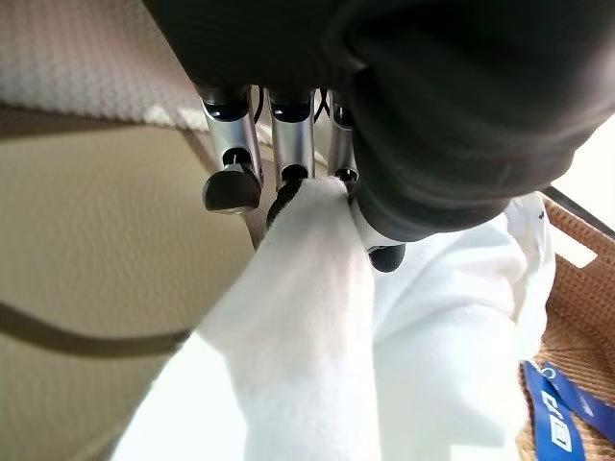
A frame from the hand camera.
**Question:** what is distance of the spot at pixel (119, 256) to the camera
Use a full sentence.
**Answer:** In this image, the depth of the spot at pixel (119, 256) is roughly 10.0cm.

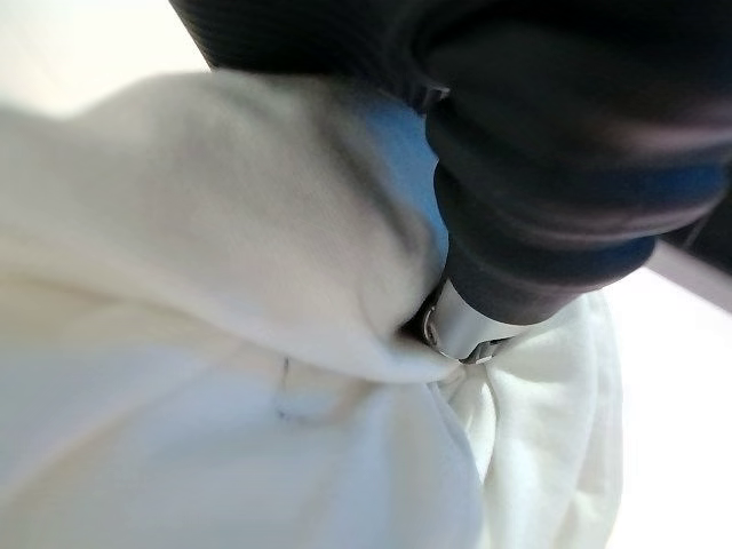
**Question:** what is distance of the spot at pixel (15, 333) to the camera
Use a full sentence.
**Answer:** In this image, the depth of the spot at pixel (15, 333) is roughly 11.2cm.

